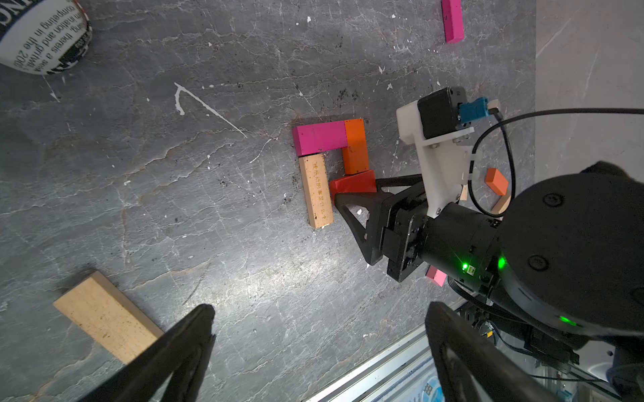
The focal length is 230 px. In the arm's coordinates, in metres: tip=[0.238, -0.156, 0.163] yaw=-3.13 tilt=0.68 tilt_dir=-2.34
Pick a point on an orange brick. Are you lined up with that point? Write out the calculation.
Orange brick: pixel (354, 154)
Spot straight below the gripper: (247, 245)
Gap right in the image ~ 0.121 m
Gap up in the image ~ 0.092 m
Image right, in the arm's axes = (cos(yaw), sin(yaw)) = (cos(-3.13), sin(-3.13)) = (-1.000, -0.012)
Image up, in the arm's axes = (-sin(yaw), cos(yaw)) = (0.012, -1.000)
Move = gap right * image right + gap up * image up = 0.121 * (-1.000, -0.012) + 0.092 * (0.012, -1.000) = (-0.120, -0.093) m
New position = tip + move = (0.238, -0.156) + (-0.120, -0.093) = (0.118, -0.249) m
Length of the move = sqrt((-0.120)**2 + (-0.093)**2) = 0.152 m
Lined up (within 0.02 m)? 0.152 >= 0.02, so no
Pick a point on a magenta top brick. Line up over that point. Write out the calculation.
Magenta top brick: pixel (320, 137)
Spot straight below the gripper: (247, 245)
Gap right in the image ~ 0.074 m
Gap up in the image ~ 0.105 m
Image right, in the arm's axes = (cos(yaw), sin(yaw)) = (cos(-3.13), sin(-3.13)) = (-1.000, -0.012)
Image up, in the arm's axes = (-sin(yaw), cos(yaw)) = (0.012, -1.000)
Move = gap right * image right + gap up * image up = 0.074 * (-1.000, -0.012) + 0.105 * (0.012, -1.000) = (-0.073, -0.106) m
New position = tip + move = (0.238, -0.156) + (-0.073, -0.106) = (0.165, -0.262) m
Length of the move = sqrt((-0.073)**2 + (-0.106)**2) = 0.129 m
Lined up to begin with (within 0.02 m)? 0.129 >= 0.02, so no
